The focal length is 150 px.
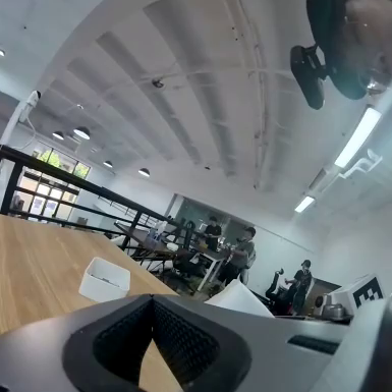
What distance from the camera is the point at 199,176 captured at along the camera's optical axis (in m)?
5.685

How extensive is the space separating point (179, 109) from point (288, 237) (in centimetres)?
488.3

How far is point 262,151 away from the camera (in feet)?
11.823

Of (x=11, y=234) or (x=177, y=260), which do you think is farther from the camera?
(x=177, y=260)

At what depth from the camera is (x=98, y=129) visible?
4.810 metres

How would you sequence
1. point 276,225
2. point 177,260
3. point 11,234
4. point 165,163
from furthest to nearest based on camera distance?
point 165,163 → point 276,225 → point 177,260 → point 11,234

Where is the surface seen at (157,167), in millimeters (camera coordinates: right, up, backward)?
(-1454, 1133, -5846)

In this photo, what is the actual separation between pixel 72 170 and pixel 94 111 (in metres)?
2.511

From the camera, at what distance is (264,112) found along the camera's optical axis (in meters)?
2.571

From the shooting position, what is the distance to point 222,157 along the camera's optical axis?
483.0cm

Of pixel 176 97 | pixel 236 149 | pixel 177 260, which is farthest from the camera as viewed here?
pixel 236 149

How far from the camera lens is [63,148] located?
4.537 m

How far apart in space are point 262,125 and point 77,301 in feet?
11.379

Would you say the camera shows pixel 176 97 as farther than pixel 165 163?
No

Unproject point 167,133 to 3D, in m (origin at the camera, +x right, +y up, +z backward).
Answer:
(-0.821, 2.012, -4.735)

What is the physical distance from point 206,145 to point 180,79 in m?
2.435

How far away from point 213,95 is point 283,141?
5.613 ft

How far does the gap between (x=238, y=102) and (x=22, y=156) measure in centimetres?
336.2

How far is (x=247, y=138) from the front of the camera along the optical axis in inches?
150.13

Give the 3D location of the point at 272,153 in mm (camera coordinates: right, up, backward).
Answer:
(1847, 1036, -3734)

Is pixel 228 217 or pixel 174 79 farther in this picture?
pixel 228 217

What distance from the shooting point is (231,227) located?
513.5cm

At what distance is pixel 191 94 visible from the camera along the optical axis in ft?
10.453
